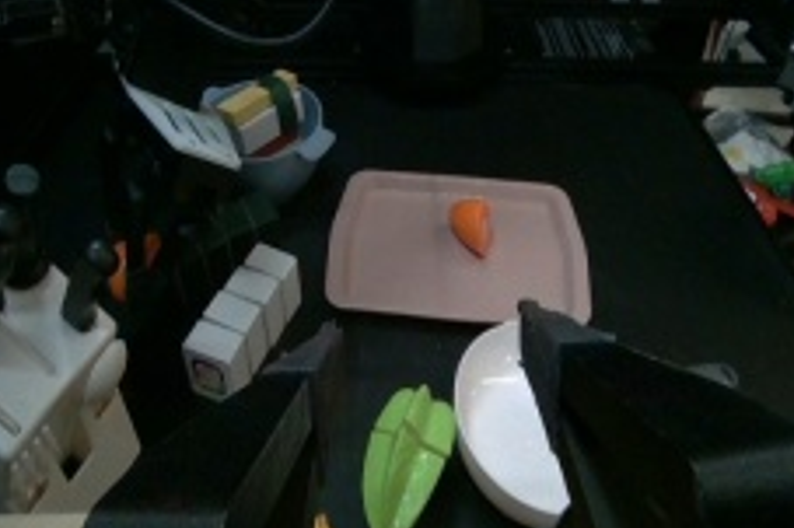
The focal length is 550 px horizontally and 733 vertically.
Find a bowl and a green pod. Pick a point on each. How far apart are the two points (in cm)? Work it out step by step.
Bowl: pixel (515, 396), depth ≈ 41.1 cm
Green pod: pixel (410, 459), depth ≈ 34.5 cm
Gap in the image plane ≈ 7.9 cm
Depth gap = 41.1 − 34.5 = 6.6 cm
Total distance = √(gap in the image plane² + depth gap²) = √(7.9² + 6.6²) = 10.3 cm
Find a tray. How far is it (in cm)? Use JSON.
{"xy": [393, 257], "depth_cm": 52.0}
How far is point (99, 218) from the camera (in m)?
0.55
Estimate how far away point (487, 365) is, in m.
0.42
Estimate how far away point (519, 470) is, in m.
0.37
